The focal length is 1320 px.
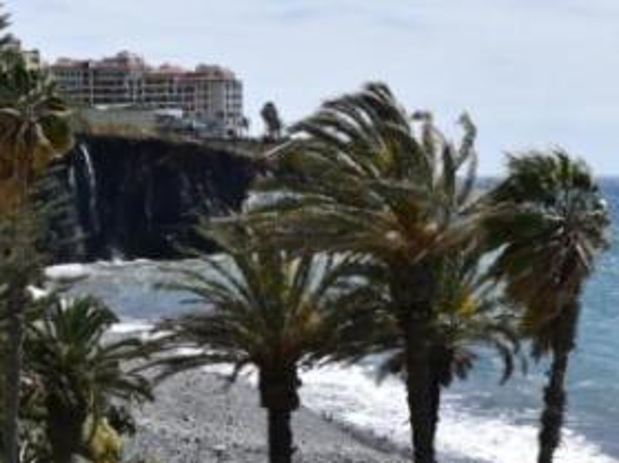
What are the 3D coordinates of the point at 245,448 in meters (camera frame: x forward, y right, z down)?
(54.41, -2.65, 8.93)

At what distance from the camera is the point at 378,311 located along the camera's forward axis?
985 inches

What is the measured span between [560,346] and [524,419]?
41.8 meters

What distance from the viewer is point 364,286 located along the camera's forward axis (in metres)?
25.0

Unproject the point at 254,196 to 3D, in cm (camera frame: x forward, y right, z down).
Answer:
(2430, -102, -65)

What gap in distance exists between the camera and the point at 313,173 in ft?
76.1

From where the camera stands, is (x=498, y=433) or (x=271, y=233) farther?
(x=498, y=433)

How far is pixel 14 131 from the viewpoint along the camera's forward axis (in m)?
23.1

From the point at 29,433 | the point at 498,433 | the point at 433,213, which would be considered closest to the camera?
the point at 433,213

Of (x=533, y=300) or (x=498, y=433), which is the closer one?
(x=533, y=300)

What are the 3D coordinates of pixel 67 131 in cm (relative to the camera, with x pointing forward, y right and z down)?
(2399, -442, -182)

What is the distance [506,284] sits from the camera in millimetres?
23514

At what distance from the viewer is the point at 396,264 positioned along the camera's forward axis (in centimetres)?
2309

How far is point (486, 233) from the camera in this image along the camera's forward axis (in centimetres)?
2323

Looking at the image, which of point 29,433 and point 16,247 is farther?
point 29,433

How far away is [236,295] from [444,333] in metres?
4.28

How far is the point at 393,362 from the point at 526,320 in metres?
4.28

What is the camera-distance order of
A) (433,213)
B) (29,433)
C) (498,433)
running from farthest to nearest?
(498,433) → (29,433) → (433,213)

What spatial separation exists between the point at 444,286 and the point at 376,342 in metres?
1.71

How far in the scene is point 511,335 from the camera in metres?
25.4

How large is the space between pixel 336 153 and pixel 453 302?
4.38m

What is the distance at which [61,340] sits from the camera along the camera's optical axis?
1183 inches

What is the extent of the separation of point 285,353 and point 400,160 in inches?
197
